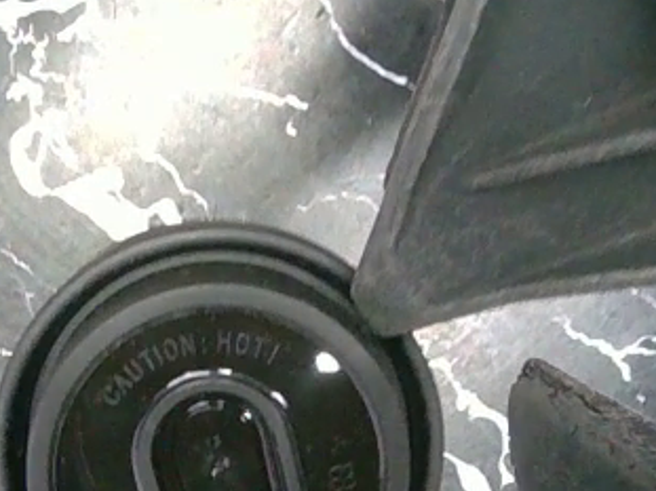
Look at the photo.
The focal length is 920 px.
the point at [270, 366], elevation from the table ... 0.121 m
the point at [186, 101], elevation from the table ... 0.000 m
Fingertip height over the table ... 0.137 m
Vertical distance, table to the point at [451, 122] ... 0.145 m
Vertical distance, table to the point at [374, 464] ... 0.121 m
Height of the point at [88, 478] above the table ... 0.121 m
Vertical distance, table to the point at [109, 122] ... 0.000 m
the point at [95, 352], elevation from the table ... 0.122 m
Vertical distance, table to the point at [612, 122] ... 0.155 m
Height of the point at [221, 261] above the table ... 0.116 m
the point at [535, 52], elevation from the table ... 0.154 m
